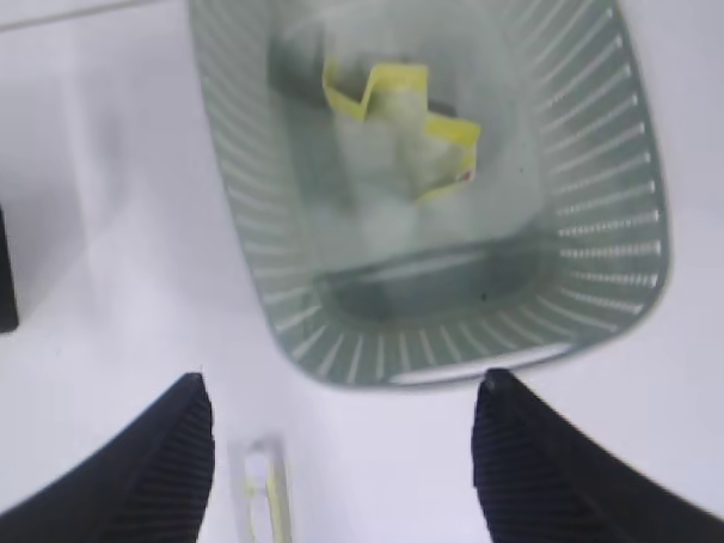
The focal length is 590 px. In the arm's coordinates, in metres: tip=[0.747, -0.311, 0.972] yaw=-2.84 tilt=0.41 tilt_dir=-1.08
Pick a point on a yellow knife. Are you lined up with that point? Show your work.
Yellow knife: at (264, 508)
Where the gripper would land: (361, 306)
Offset right in the picture ≈ -0.049 m
Offset up in the picture ≈ -0.101 m
Picture right, in the arm's axes = (cos(yaw), sin(yaw)) = (cos(-2.84), sin(-2.84)) = (-0.955, -0.297)
Picture up, in the arm's axes = (-sin(yaw), cos(yaw)) = (0.297, -0.955)
Move = offset right · picture right + offset up · picture up = -0.049 · (-0.955, -0.297) + (-0.101) · (0.297, -0.955) = (0.017, 0.111) m
New position = tip + move = (0.747, -0.311) + (0.017, 0.111) = (0.764, -0.200) m
Length of the move = √(0.017² + 0.111²) = 0.112 m
Lined up (within 0.02 m)? 0.112 ≥ 0.02, so no
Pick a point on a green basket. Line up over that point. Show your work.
Green basket: at (259, 239)
Where the gripper would land: (361, 306)
Offset right in the picture ≈ -0.046 m
Offset up in the picture ≈ 0.033 m
Picture right, in the arm's axes = (cos(yaw), sin(yaw)) = (cos(-2.84), sin(-2.84)) = (-0.955, -0.297)
Picture up, in the arm's axes = (-sin(yaw), cos(yaw)) = (0.297, -0.955)
Move = offset right · picture right + offset up · picture up = -0.046 · (-0.955, -0.297) + 0.033 · (0.297, -0.955) = (0.054, -0.018) m
New position = tip + move = (0.747, -0.311) + (0.054, -0.018) = (0.801, -0.329) m
Length of the move = √(0.054² + (-0.018)²) = 0.057 m
Lined up before moving (within 0.02 m)? 0.057 ≥ 0.02, so no
